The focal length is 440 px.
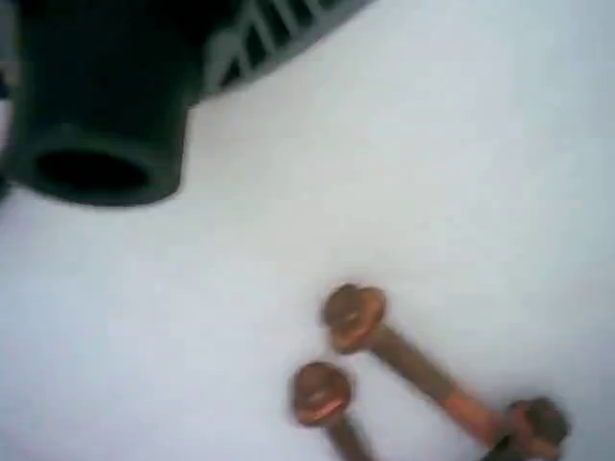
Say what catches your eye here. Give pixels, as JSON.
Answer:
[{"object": "black sleeve", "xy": [97, 124]}]

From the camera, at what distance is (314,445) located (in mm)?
199

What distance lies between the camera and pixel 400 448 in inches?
7.94

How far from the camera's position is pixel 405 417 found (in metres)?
0.209
